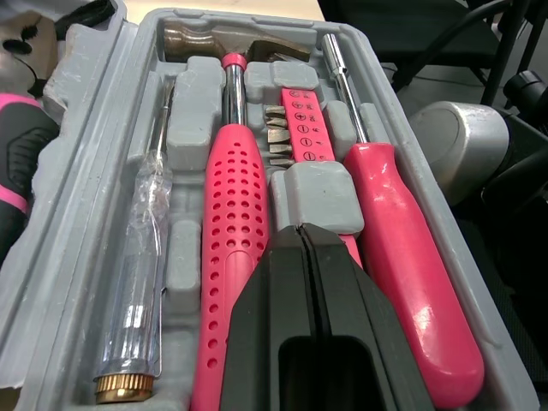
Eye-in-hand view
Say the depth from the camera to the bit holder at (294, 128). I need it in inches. 5 in
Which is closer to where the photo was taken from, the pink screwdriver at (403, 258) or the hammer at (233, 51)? the pink screwdriver
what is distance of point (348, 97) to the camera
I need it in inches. 6 in
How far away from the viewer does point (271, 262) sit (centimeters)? 7 cm
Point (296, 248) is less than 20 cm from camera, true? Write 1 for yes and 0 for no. 1
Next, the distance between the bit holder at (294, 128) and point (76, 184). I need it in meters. 0.08 m
